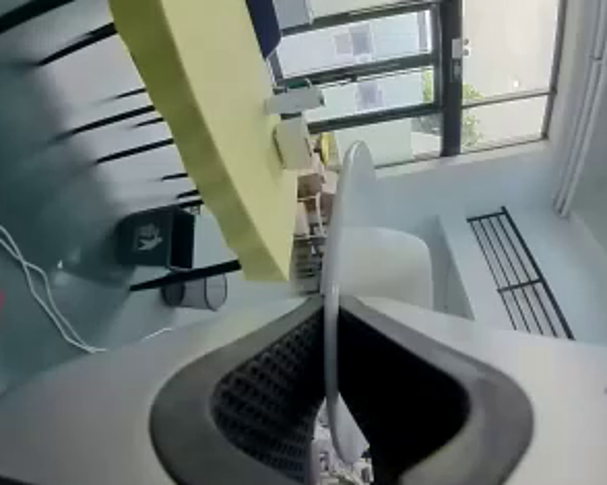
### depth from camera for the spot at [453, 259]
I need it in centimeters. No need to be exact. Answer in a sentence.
The distance between the camera and the spot at [453, 259] comes out to 510 centimeters.

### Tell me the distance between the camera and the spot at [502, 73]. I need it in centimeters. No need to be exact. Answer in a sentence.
The spot at [502, 73] appears at a camera distance of 365 centimeters.

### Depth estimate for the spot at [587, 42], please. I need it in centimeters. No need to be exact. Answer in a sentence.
In camera coordinates, the spot at [587, 42] has a depth of 277 centimeters.

